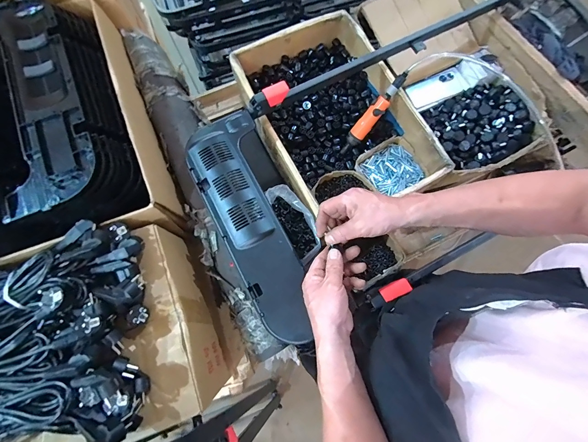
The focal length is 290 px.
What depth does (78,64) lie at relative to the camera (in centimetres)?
58.4

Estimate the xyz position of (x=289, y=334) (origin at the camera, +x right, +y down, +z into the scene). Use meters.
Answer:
(-0.009, 0.205, 0.527)

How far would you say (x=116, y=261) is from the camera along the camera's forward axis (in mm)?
488

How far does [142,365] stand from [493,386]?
1.673 feet

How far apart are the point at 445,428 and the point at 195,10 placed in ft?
4.896

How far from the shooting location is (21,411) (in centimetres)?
42.2

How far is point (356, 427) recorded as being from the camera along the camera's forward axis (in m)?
0.374

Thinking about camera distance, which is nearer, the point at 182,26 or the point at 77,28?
the point at 77,28

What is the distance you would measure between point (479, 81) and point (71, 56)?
3.260 ft

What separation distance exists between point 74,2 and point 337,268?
0.813m

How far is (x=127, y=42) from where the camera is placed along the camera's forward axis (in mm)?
730

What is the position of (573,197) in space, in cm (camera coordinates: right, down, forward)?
(34.6, -2.9, 36.3)

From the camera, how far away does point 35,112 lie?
534 millimetres

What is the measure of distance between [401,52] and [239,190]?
21.74 inches

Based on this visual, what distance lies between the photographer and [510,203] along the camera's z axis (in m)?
0.402

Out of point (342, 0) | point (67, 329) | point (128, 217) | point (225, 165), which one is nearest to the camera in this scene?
point (67, 329)

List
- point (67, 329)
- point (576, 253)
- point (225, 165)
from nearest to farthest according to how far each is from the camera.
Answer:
1. point (576, 253)
2. point (67, 329)
3. point (225, 165)

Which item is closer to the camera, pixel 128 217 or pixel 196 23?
pixel 128 217

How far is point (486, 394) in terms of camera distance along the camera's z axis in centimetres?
24.8

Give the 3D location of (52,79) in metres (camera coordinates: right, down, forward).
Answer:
(-0.462, -0.272, 0.561)

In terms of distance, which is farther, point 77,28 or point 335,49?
point 335,49

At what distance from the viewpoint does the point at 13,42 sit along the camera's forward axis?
1.888ft

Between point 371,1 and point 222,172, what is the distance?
688mm
